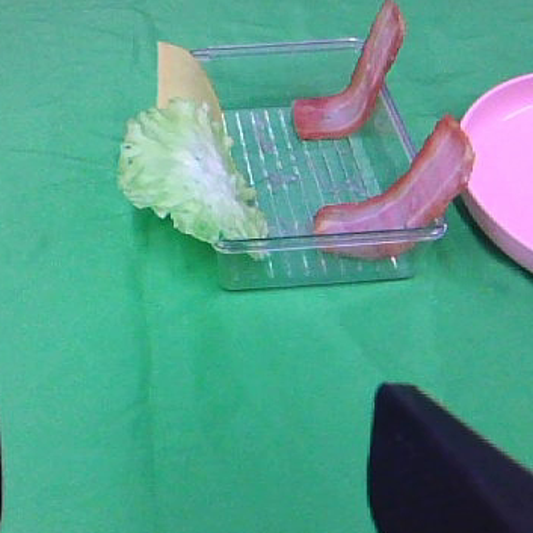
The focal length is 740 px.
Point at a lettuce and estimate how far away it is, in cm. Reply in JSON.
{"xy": [177, 171], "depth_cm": 43.6}
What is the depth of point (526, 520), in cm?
7.9
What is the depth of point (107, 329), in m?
0.432
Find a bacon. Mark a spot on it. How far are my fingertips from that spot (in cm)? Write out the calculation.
Where the fingertips would meet: pixel (179, 440), depth: about 12.1 cm
Bacon: pixel (322, 118), depth: about 54.7 cm
Ahead = object depth - fingertip depth = 54.7 - 12.1 = 42.6 cm
Right of the fingertips: about 10.5 cm
Down from the fingertips: about -12.4 cm
Distance = sqrt(ahead^2 + right^2 + down^2) = sqrt(42.6^2 + 10.5^2 + (-12.4)^2) = 45.6 cm
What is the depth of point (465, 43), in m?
0.622
